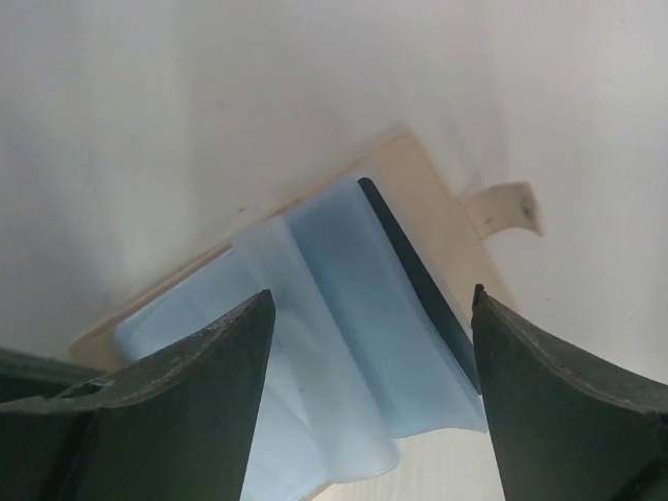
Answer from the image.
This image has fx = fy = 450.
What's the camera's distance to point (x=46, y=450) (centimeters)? 5.0 centimetres
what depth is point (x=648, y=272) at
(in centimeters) 22.5 centimetres
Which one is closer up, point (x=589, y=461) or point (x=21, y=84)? point (x=589, y=461)
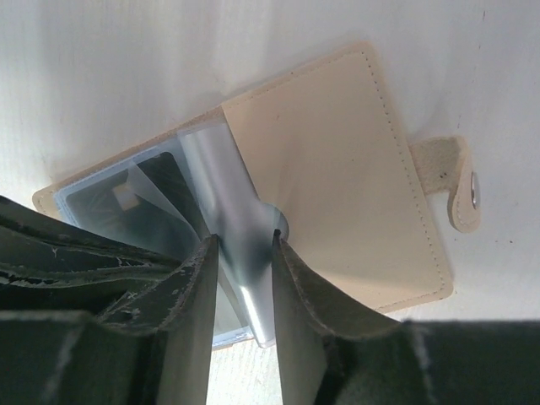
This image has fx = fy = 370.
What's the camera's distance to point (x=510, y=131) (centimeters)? 13.1 centimetres
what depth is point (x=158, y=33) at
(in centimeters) 14.1 centimetres
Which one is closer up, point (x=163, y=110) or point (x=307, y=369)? point (x=307, y=369)
